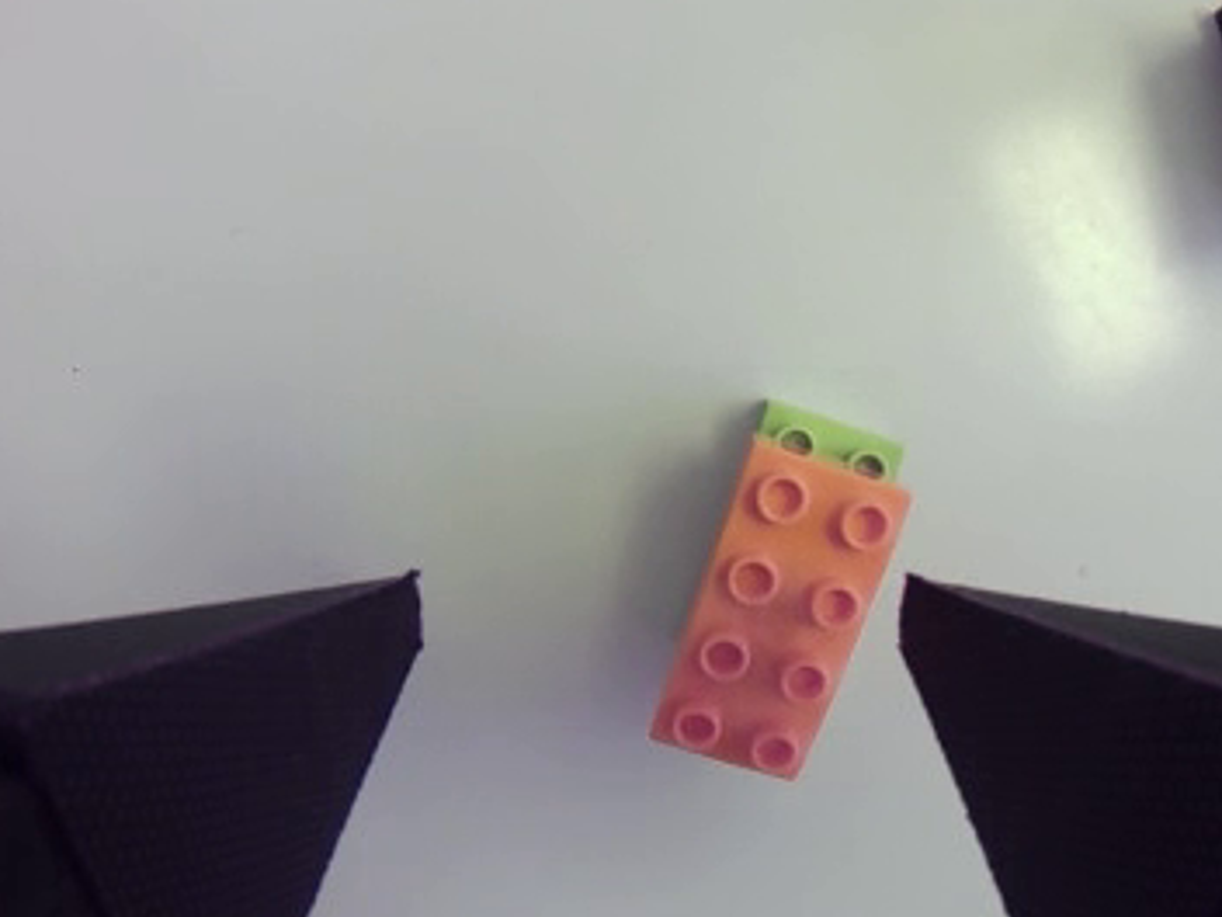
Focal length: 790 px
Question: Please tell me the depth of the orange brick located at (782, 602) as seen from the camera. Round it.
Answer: 14 centimeters

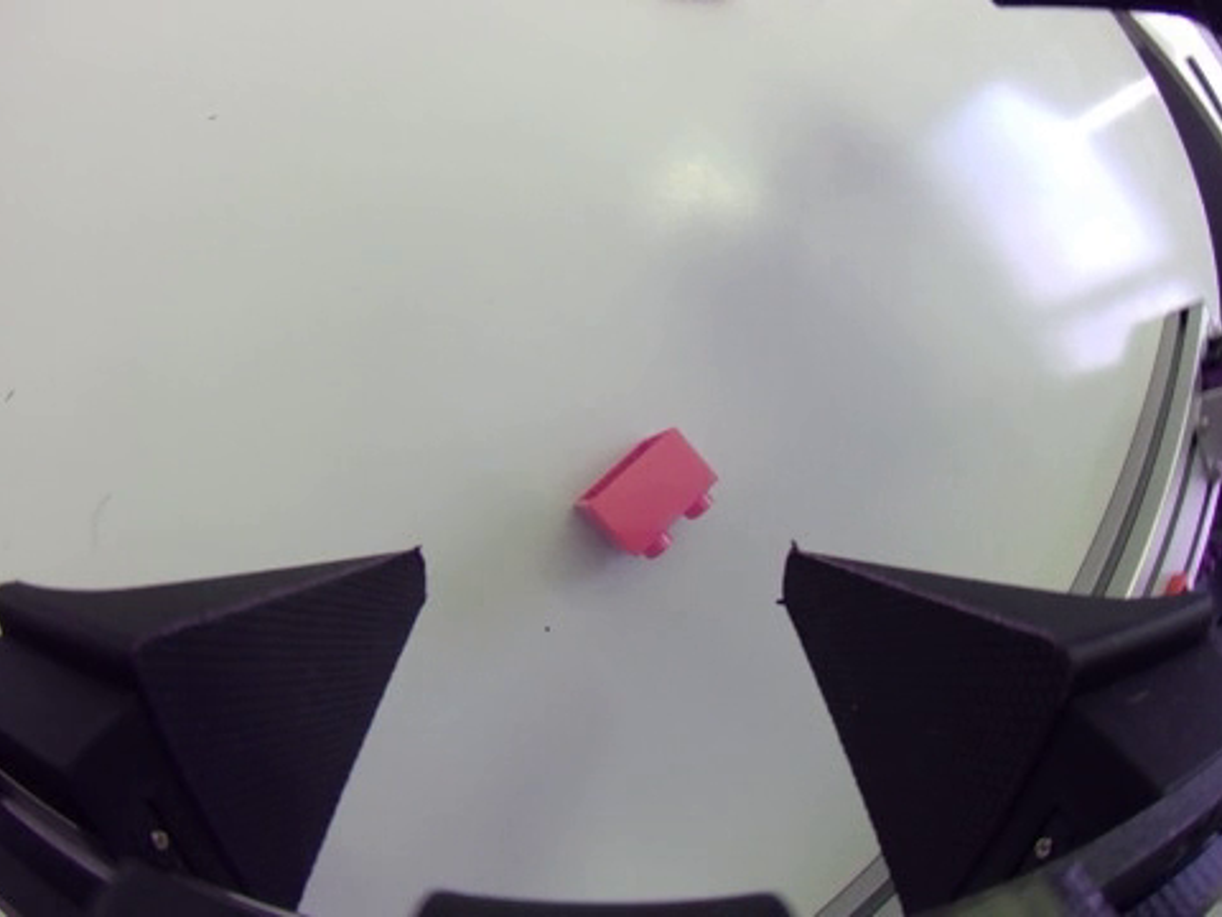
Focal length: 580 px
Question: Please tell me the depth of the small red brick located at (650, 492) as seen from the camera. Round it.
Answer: 15 centimeters

